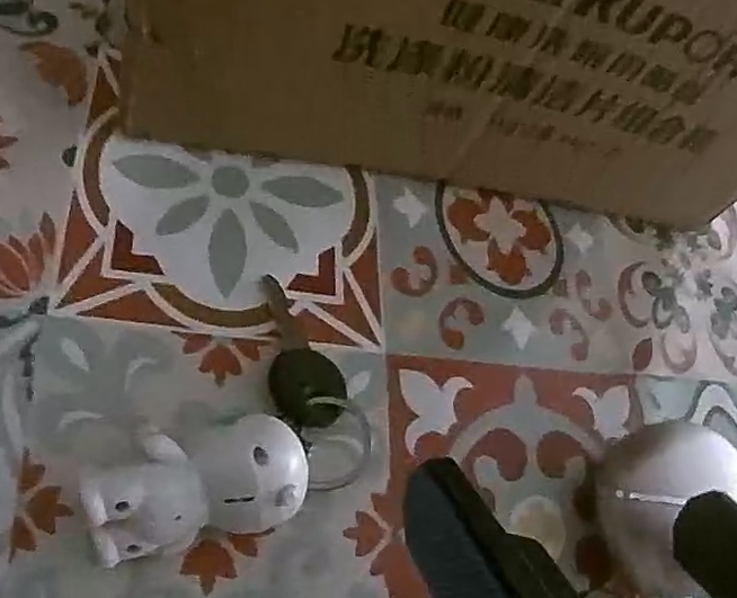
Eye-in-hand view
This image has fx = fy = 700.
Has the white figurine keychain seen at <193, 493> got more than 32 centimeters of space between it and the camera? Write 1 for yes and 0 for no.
0

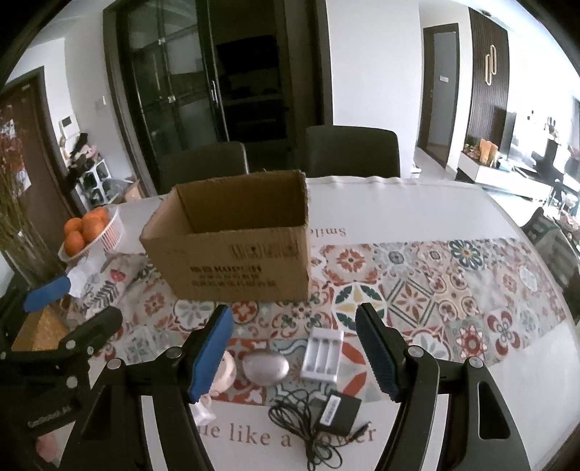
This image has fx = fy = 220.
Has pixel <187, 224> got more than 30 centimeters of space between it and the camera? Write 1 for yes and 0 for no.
1

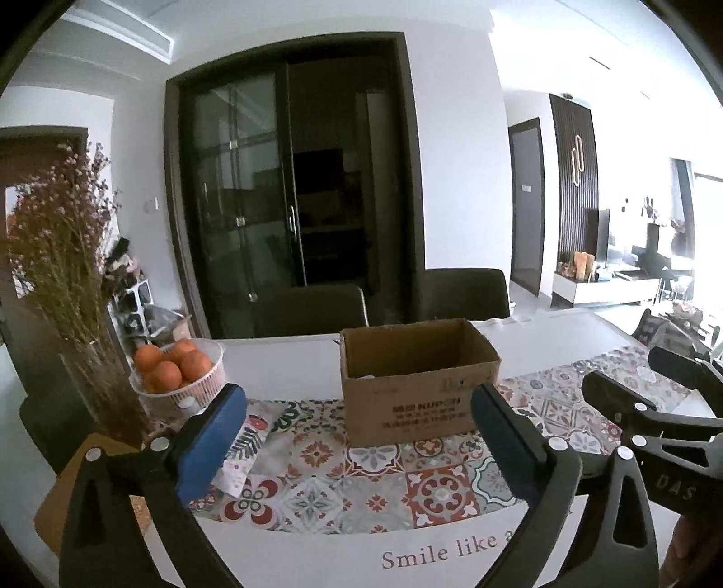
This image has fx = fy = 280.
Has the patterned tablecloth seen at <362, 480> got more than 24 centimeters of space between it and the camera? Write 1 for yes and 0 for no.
1

